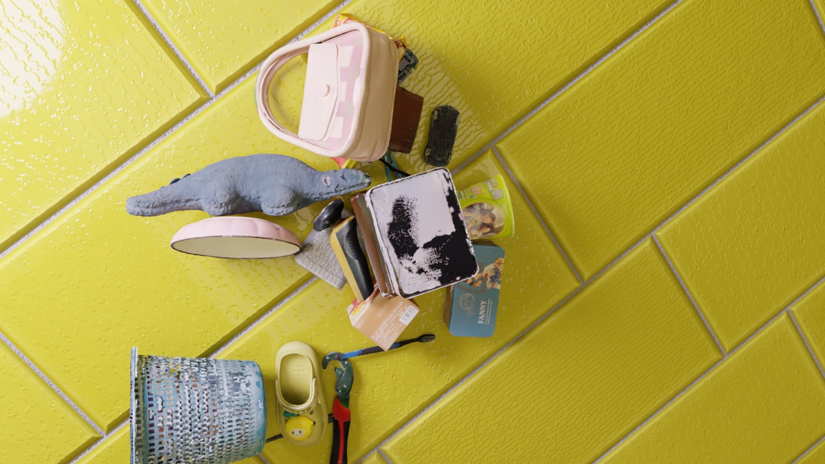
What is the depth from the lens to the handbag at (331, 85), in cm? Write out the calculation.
Edge pixels: (255, 91), (396, 91)
Actual size parallel to the image plane ≈ 21.3 cm
Apparent size = 396 − 255 = 141 px
Focal length ≈ 590 px
Depth = focal length × actual size ÷ apparent size = 590 × 21.3 ÷ 141 = 89.1 cm
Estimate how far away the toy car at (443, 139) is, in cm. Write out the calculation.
Edge pixels: (447, 105), (435, 166)
Actual size parallel to the image plane ≈ 10.8 cm
Apparent size = √((447 − 435)² + (166 − 105)²) = 62 px
Depth = focal length × actual size ÷ apparent size = 590 × 10.8 ÷ 62 = 102.8 cm
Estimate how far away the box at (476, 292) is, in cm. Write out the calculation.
Edge pixels: (481, 242), (466, 336)
Actual size parallel to the image plane ≈ 17.2 cm
Apparent size = √((481 − 466)² + (336 − 242)²) = 95 px
Depth = focal length × actual size ÷ apparent size = 590 × 17.2 ÷ 95 = 106.8 cm
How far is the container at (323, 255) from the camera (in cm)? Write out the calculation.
Edge pixels: (295, 254), (344, 286)
Actual size parallel to the image plane ≈ 9.7 cm
Apparent size = √((344 − 295)² + (286 − 254)²) = 59 px
Depth = focal length × actual size ÷ apparent size = 590 × 9.7 ÷ 59 = 97.0 cm
